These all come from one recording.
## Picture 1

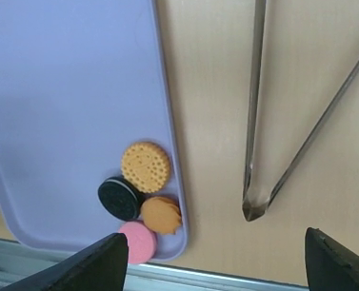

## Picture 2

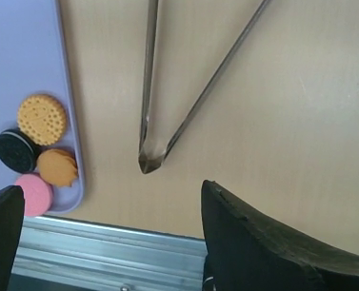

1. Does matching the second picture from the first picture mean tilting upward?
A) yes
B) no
B) no
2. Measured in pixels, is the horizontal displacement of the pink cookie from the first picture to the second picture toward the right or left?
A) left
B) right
A) left
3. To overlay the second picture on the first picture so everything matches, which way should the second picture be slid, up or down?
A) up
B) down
B) down
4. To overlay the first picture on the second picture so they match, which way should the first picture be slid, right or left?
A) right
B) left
B) left
